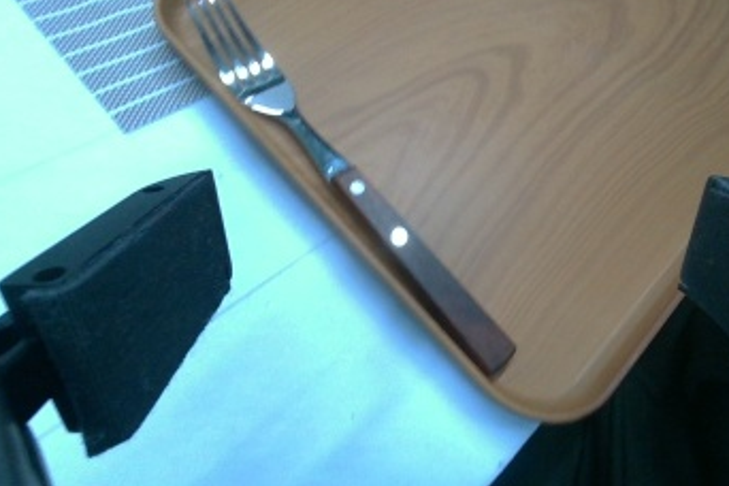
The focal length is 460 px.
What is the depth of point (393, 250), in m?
0.186
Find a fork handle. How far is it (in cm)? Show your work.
Pixel: (476, 333)
Endpoints: (335, 175), (504, 365)
Apparent span = √((504 − 335)² + (365 − 175)²) = 254 px
Physical span ≈ 10.2 cm
Depth = focal length × physical span ÷ apparent span = 460 × 10.2 ÷ 254 = 18.5 cm
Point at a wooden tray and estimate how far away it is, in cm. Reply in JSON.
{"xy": [538, 103], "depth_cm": 24.0}
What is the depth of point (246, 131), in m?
0.202
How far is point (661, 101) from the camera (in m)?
0.262
